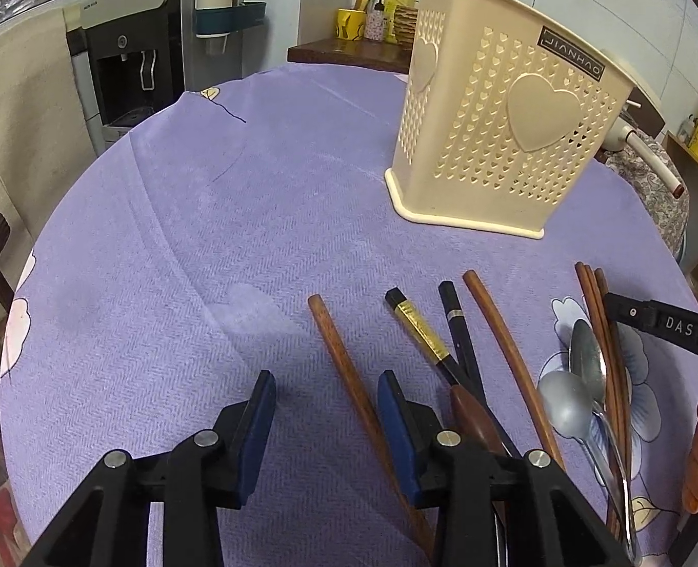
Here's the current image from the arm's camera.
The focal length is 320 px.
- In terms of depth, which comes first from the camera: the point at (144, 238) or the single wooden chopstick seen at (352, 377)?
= single wooden chopstick seen at (352, 377)
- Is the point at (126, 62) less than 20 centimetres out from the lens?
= No
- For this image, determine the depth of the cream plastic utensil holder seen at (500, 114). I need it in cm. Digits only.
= 14.2
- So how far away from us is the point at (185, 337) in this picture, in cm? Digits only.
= 13.1
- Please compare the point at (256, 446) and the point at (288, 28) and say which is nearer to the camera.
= point at (256, 446)
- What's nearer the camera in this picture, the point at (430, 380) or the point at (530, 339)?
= point at (430, 380)
